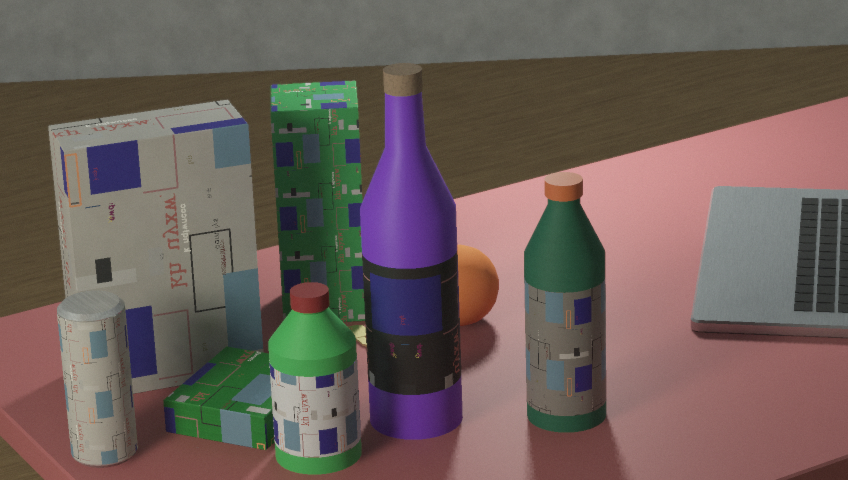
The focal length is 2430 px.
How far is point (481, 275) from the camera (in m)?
2.116
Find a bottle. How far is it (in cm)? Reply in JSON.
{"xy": [565, 313], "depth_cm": 191.4}
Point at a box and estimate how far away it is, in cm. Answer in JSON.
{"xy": [225, 401], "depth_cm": 196.0}
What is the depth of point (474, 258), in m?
2.123
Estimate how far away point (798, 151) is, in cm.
251.5
